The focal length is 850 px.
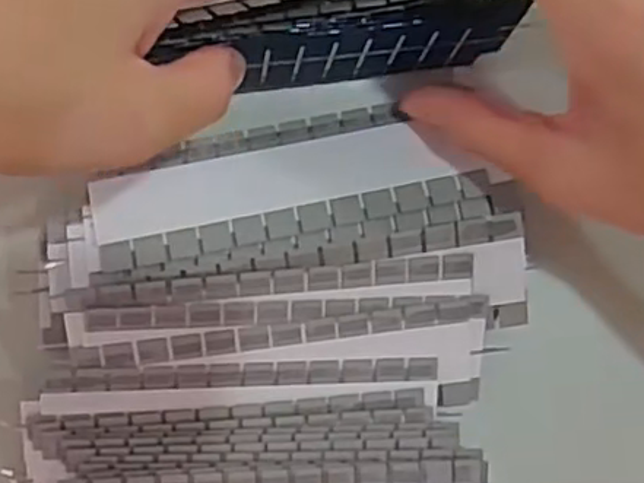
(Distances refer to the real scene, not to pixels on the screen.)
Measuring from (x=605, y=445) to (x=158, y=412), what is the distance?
0.149 m

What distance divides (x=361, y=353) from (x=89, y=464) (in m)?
0.092

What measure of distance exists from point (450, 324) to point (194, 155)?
0.322 feet

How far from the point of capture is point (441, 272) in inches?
10.52

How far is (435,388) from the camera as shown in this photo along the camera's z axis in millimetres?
280

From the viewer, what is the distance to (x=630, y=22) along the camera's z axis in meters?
0.207

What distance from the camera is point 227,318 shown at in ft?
0.861

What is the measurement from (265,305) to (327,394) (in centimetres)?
3.7

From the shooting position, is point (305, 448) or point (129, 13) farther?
point (305, 448)

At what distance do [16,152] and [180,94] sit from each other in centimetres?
4.8

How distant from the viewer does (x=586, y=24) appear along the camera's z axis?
0.690 ft

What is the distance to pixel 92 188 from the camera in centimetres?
26.6

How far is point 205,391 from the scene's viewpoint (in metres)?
0.270

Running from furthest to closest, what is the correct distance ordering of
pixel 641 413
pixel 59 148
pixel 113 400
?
pixel 641 413 → pixel 113 400 → pixel 59 148

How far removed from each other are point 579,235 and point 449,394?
0.070 m

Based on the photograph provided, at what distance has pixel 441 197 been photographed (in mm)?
274

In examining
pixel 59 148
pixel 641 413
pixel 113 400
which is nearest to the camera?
pixel 59 148

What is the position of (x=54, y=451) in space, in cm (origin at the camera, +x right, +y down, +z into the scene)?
(-8.4, 6.6, 26.5)

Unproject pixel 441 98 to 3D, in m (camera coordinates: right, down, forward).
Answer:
(0.037, -0.045, 0.267)

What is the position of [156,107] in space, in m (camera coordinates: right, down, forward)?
(-0.041, -0.033, 0.205)

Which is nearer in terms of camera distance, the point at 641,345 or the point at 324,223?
the point at 324,223

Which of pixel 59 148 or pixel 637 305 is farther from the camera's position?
pixel 637 305

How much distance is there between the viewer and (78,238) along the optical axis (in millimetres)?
263
